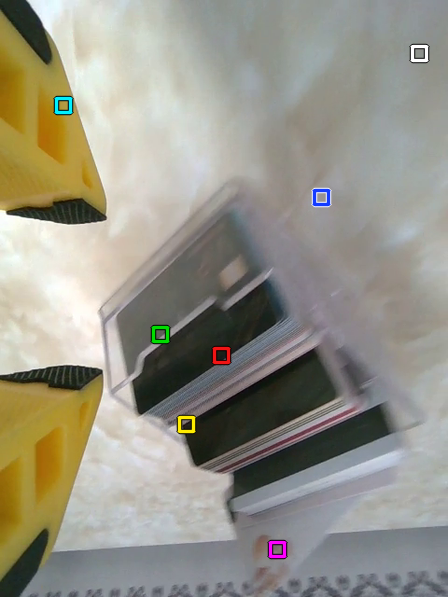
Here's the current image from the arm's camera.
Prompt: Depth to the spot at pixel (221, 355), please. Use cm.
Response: 13.7

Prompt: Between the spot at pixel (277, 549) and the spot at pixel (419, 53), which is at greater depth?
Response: spot at pixel (277, 549)

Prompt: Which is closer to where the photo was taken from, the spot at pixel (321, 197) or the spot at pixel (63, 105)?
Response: spot at pixel (63, 105)

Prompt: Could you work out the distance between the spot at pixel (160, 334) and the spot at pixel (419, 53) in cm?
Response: 14.0

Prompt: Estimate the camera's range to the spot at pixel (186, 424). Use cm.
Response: 17.3

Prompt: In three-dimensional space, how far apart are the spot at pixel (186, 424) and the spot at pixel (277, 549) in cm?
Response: 6.6

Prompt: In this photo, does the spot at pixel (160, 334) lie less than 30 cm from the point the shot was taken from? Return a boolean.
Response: true

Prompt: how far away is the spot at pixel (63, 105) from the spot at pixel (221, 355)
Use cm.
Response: 9.5

